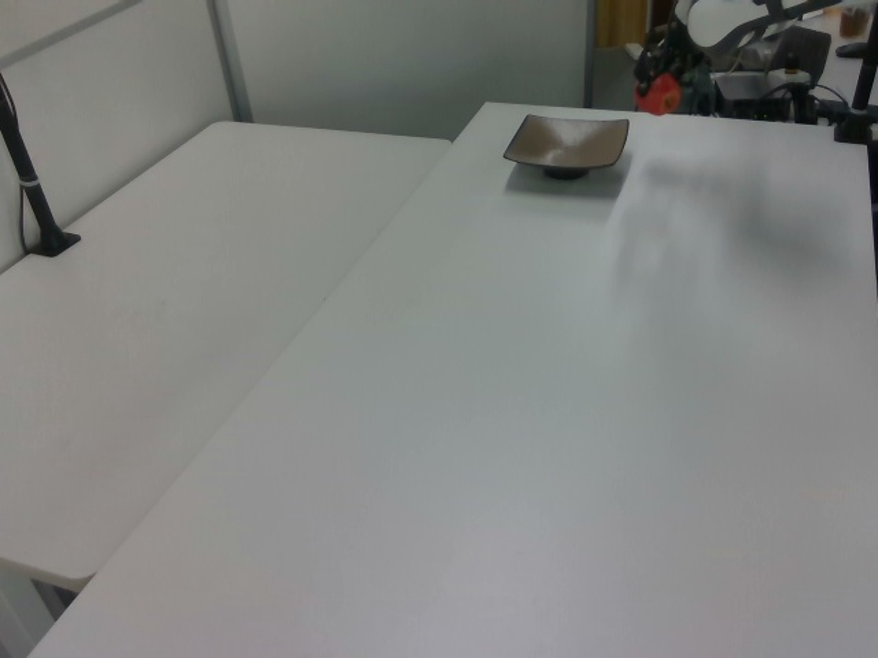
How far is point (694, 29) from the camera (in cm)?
120.6
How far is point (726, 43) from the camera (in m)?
1.188
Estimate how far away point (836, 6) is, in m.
1.067
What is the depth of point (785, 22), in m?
1.221
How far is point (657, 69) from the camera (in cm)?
144.1
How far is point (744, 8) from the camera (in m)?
1.140
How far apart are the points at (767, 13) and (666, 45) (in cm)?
29.0
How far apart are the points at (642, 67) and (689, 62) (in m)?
0.092
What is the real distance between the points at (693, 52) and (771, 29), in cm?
18.4
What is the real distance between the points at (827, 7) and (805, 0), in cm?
2.9
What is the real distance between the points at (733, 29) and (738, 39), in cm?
1.8
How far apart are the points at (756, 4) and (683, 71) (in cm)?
35.9
